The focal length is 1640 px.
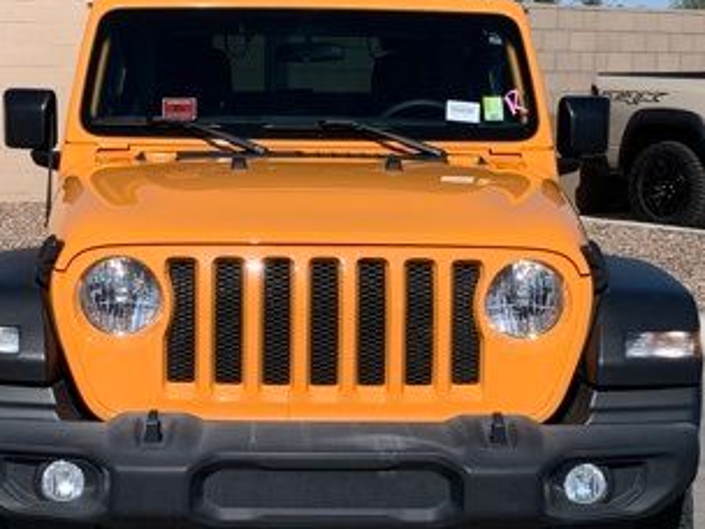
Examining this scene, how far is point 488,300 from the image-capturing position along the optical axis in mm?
4106

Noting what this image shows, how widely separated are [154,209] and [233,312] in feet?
1.29

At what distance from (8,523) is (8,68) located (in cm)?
1269

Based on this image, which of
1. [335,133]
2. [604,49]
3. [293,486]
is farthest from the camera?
[604,49]

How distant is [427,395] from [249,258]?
22.1 inches

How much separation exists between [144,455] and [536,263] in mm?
1094

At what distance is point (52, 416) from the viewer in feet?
13.0

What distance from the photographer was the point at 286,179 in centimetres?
464

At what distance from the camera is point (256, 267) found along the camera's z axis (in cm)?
402

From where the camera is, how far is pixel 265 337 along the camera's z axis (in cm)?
404

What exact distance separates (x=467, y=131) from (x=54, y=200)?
4.65 feet

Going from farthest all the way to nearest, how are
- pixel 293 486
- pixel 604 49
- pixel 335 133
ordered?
1. pixel 604 49
2. pixel 335 133
3. pixel 293 486

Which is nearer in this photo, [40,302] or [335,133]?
[40,302]

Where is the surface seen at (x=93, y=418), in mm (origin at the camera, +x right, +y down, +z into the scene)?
(-639, 381, 4024)

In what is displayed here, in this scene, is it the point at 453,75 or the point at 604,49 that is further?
the point at 604,49

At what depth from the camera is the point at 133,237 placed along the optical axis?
405cm

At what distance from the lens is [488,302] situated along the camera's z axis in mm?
4106

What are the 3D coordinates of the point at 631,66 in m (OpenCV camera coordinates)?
(3.00, -2.13, 17.69)

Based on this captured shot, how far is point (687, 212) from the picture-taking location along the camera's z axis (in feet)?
47.8

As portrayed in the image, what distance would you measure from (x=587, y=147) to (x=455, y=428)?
1852 mm

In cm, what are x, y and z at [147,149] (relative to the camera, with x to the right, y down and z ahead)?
(-66, -37, 523)

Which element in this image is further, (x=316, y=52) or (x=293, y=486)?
(x=316, y=52)

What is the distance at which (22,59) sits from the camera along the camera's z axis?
1622 cm
